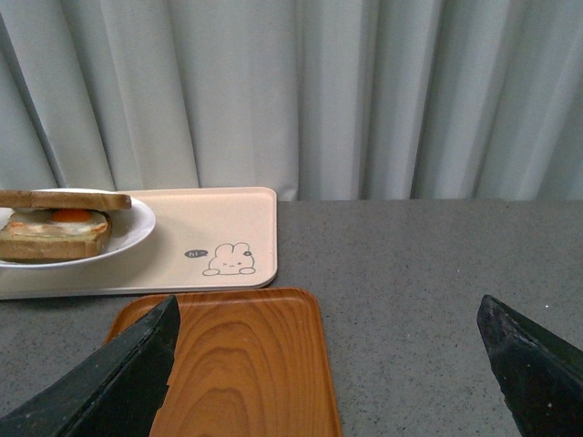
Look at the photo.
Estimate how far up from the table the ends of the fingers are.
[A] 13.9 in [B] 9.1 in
B
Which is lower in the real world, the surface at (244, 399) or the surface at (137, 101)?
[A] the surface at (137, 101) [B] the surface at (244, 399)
B
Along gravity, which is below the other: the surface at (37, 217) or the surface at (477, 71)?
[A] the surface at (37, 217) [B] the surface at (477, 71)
A
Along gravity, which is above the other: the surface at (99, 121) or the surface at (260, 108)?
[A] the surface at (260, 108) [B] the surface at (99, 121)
A
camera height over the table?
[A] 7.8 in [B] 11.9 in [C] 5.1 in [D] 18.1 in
B
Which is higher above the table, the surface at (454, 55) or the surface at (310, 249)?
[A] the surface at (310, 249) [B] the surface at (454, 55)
B
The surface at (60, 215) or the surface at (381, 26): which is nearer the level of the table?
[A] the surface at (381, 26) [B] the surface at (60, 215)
B
